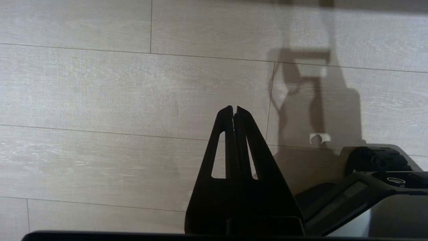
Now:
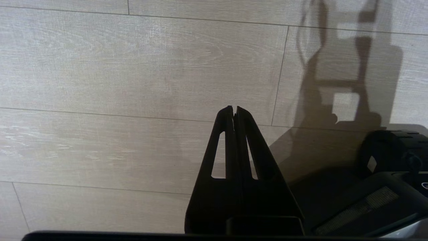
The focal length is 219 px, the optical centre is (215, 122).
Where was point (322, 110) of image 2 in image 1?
[309, 131]
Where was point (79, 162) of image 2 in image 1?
[92, 178]
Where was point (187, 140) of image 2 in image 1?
[192, 157]
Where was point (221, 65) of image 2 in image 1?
[221, 92]
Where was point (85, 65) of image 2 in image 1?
[111, 91]
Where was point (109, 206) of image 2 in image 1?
[114, 224]
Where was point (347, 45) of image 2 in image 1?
[322, 77]
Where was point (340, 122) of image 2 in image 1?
[325, 142]
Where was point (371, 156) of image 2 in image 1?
[354, 169]
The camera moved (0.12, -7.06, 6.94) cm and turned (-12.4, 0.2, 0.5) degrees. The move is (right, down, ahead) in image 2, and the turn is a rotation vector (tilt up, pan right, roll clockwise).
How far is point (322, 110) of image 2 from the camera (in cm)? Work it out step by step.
In image 1: (309, 131)
Lens distortion: small
Without the rotation = (309, 131) rotated by (12.4, -0.2, -0.5) degrees = (309, 82)
Shift in y = 82 − 110 = -28 px
Pixels from centre = 82 − 122 = -40 px
Depth = (focal length × move down − pixels from centre × move ahead) / shift = (219 × (-7.06) − (-40) × 6.94) / (-28) = (-1546.14 − (-277.6)) / (-28) = -1268.54 / (-28) = 45.3 cm
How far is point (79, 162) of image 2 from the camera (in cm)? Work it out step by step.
In image 1: (92, 178)
Lens distortion: small
Without the rotation = (92, 178) rotated by (12.4, -0.2, -0.5) degrees = (95, 131)
Shift in y = 131 − 162 = -31 px
Pixels from centre = 131 − 122 = 9 px
Depth = (focal length × move down − pixels from centre × move ahead) / shift = (219 × (-7.06) − 9 × 6.94) / (-31) = (-1546.14 − 62.46) / (-31) = -1608.6 / (-31) = 51.9 cm
